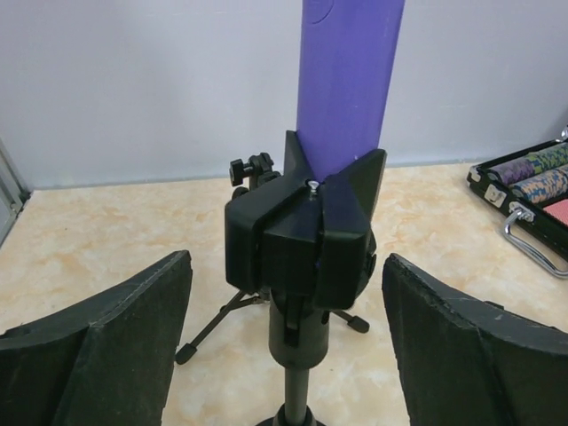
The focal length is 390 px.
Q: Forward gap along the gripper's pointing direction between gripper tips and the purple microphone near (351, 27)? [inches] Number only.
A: 1.8
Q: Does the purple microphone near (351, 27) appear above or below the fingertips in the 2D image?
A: above
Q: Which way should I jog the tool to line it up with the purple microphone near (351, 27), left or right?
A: right
